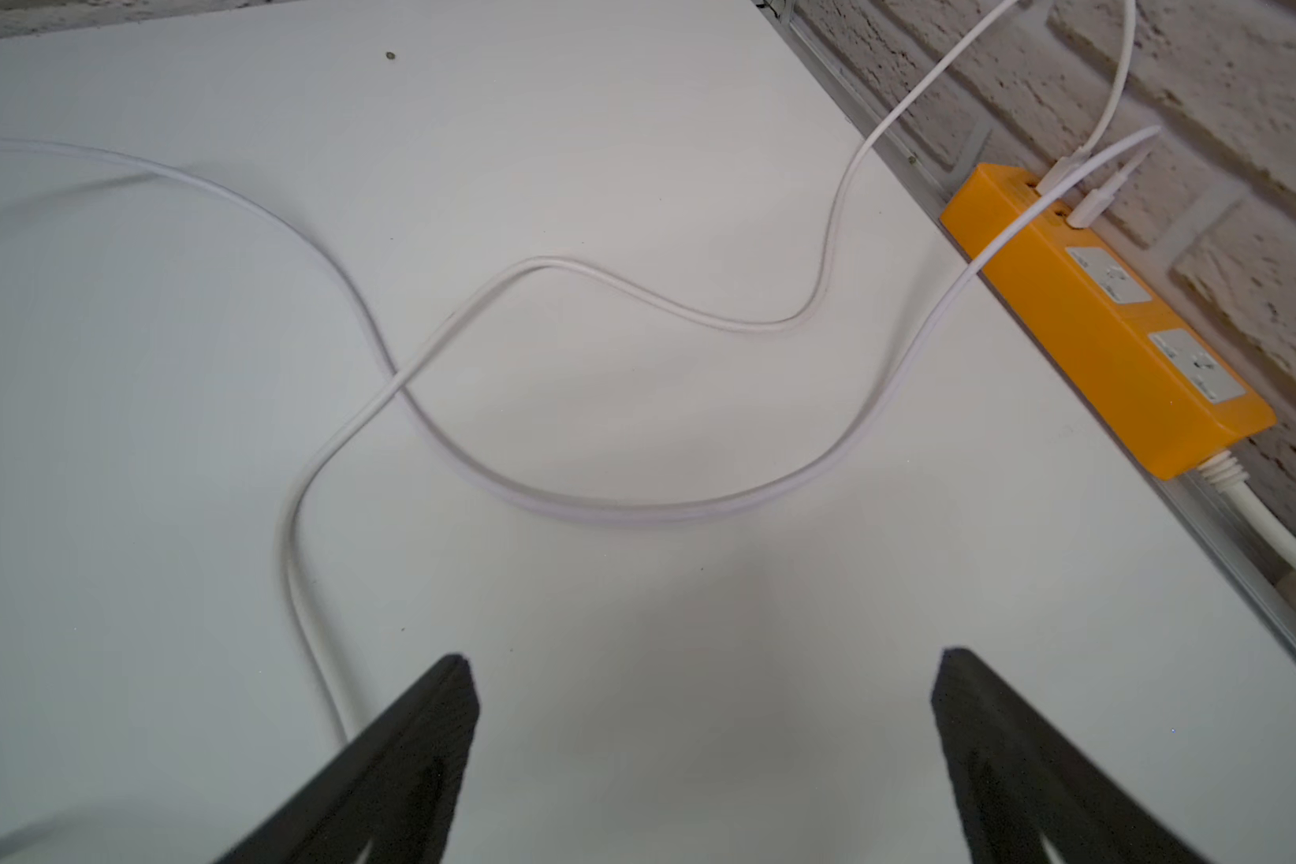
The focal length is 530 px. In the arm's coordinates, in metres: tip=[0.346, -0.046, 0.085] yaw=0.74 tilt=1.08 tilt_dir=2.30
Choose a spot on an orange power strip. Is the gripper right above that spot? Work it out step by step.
Orange power strip: at (1162, 387)
Spot straight below the gripper: (705, 726)
Gap right in the image ≈ 0.181 m
Gap up in the image ≈ 0.109 m
Image right, in the arm's axes = (cos(yaw), sin(yaw)) = (cos(0.74), sin(0.74)) = (0.738, 0.674)
Image up, in the arm's axes = (-sin(yaw), cos(yaw)) = (-0.674, 0.738)
Move = gap right * image right + gap up * image up = 0.181 * (0.738, 0.674) + 0.109 * (-0.674, 0.738) = (0.060, 0.202) m
New position = tip + move = (0.346, -0.046) + (0.060, 0.202) = (0.406, 0.156) m
Distance to move = sqrt(0.060^2 + 0.202^2) = 0.211 m
Lined up (within 0.02 m)? 0.211 >= 0.02, so no
